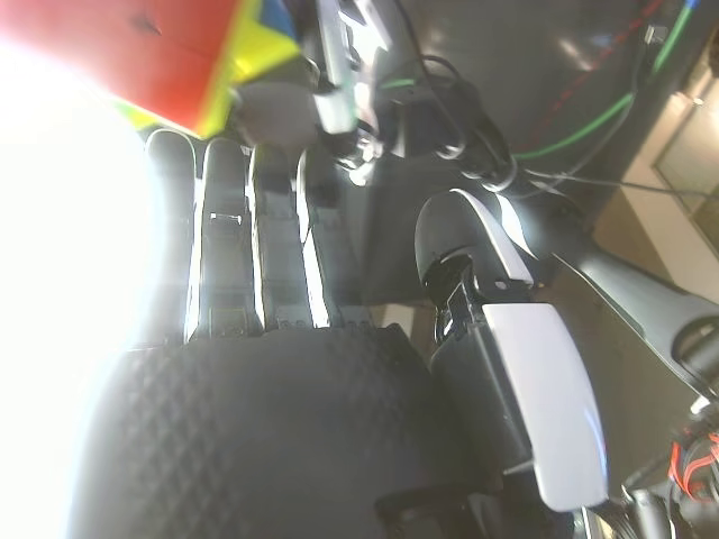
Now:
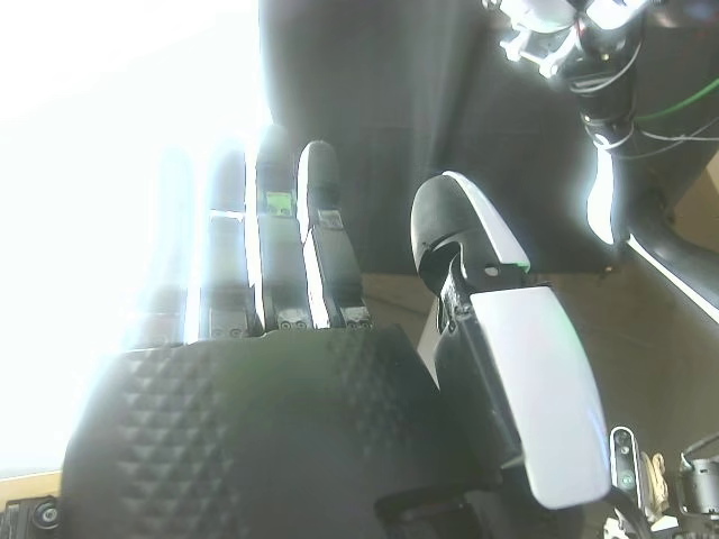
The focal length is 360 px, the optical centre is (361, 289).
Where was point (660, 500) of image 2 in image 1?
[608, 538]
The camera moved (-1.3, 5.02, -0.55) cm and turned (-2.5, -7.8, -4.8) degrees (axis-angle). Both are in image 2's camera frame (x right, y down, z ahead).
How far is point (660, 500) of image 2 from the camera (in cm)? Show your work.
Match in image 1: (608, 538)
Lens distortion: too large to triangulate
Depth by eye ≈ 28.7 cm
